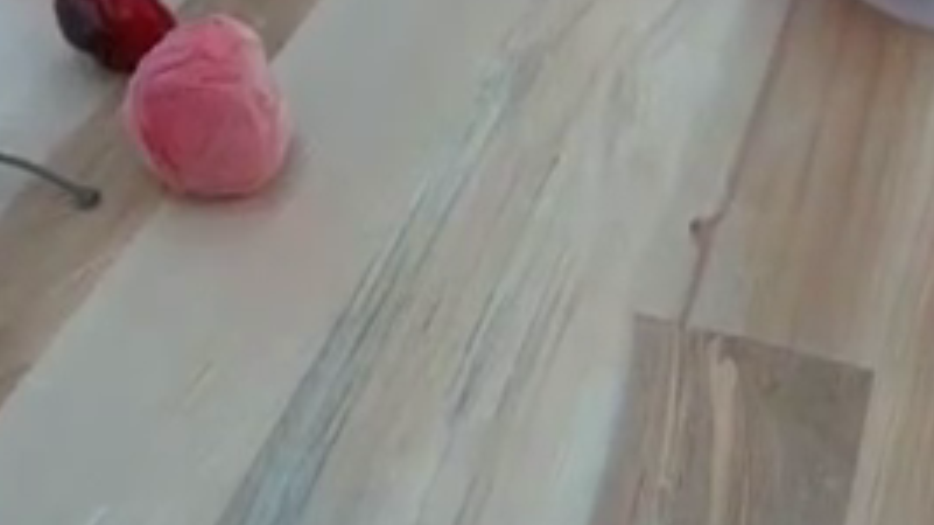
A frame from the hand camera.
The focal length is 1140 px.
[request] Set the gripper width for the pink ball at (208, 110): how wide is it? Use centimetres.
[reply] Around 2.6 cm
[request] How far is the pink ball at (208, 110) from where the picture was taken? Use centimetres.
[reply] Around 19.7 cm
